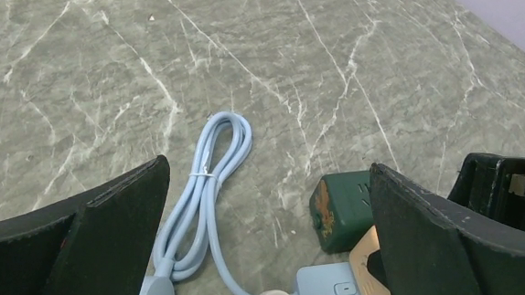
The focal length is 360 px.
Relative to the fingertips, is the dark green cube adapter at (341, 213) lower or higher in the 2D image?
lower
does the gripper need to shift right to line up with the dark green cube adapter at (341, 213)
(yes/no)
yes
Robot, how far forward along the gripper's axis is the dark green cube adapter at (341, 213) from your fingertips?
around 0.05 m
